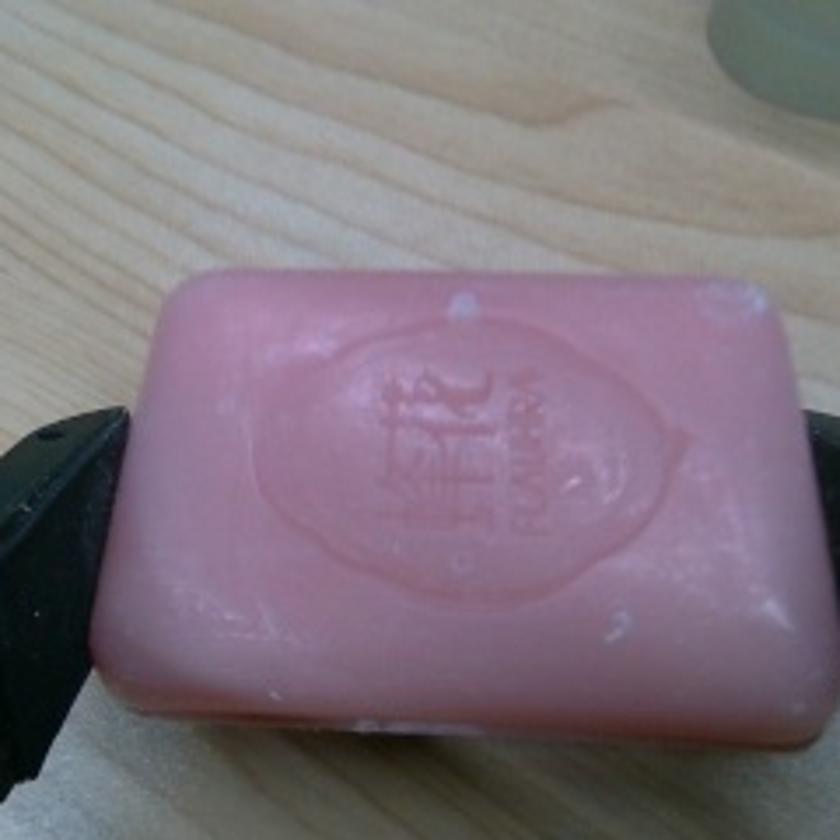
the pink soap bar width, estimated: 5 cm
the pink soap bar size along longest axis: 7 cm
